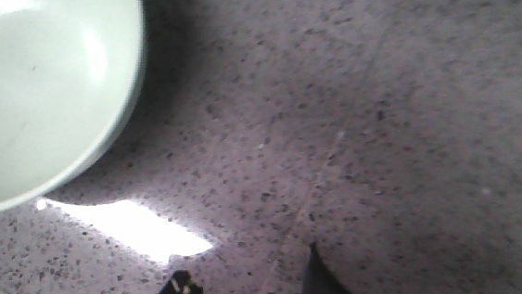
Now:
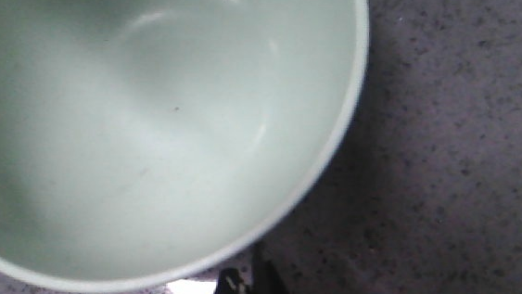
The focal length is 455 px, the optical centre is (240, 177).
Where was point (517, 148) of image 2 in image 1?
[295, 13]
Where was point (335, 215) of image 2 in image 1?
[183, 104]
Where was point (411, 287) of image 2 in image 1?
[249, 137]
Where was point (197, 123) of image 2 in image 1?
[54, 66]
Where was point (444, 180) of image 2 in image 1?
[251, 53]
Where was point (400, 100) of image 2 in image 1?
[204, 1]
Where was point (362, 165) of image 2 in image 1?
[192, 60]
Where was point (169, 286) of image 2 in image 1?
[78, 196]
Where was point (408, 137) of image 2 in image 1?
[218, 28]
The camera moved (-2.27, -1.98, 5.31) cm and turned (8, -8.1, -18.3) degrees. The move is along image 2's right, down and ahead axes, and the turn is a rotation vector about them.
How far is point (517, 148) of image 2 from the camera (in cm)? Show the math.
Same point in image 1: (295, 13)
Lens distortion: small
Corrected for the turn = (295, 13) rotated by (-8, 8.1, 18.3) degrees = (397, 112)
Shift in x = 397 - 517 = -120 px
Pixels from centre = 397 - 240 = 157 px
Depth = (focal length * move right - pixels from centre * move ahead) / shift = (455 * (-2.27) - 157 * 5.31) / (-120) = (-1032.85 - 833.67) / (-120) = -1866.52 / (-120) = 15.6 cm
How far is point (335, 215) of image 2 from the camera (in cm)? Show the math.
Same point in image 1: (183, 104)
Lens distortion: small
Corrected for the turn = (183, 104) rotated by (-8, 8.1, 18.3) degrees = (262, 164)
Shift in x = 262 - 335 = -73 px
Pixels from centre = 262 - 240 = 22 px
Depth = (focal length * move right - pixels from centre * move ahead) / shift = (455 * (-2.27) - 22 * 5.31) / (-73) = (-1032.85 - 116.82) / (-73) = -1149.67 / (-73) = 15.7 cm
